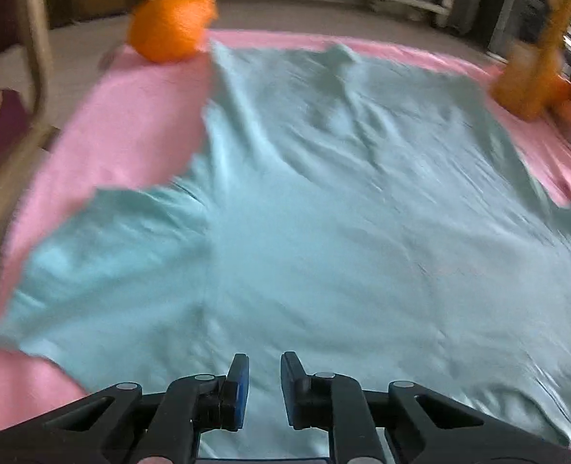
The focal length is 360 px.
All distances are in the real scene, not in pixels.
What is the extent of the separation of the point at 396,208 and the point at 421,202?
0.087 feet

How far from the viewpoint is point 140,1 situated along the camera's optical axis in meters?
1.735

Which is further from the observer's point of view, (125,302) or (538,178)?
(538,178)

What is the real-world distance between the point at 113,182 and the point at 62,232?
2.57 inches

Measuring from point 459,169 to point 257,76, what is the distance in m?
0.240

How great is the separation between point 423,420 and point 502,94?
0.542 metres

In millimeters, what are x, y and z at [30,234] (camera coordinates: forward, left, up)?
(226, 194, 4)

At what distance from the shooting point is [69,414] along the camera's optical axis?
0.217 feet

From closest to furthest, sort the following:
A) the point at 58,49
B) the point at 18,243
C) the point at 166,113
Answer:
the point at 18,243, the point at 166,113, the point at 58,49

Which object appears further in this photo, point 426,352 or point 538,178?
point 538,178

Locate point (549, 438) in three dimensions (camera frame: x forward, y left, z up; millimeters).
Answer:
(159, -177, -125)

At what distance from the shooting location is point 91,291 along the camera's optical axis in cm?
19.5

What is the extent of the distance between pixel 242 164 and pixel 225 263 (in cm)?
9.7

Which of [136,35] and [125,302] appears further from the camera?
[136,35]

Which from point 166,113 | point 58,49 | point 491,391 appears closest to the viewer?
point 491,391

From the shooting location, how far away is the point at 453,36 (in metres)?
1.950

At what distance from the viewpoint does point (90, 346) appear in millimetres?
176

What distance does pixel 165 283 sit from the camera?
205mm

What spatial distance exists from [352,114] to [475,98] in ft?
0.720

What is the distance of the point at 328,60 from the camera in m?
0.437

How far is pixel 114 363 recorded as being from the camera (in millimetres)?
173

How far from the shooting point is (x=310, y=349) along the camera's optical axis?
190 millimetres

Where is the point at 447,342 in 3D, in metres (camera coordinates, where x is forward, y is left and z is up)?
(0.201, -0.102, -0.066)
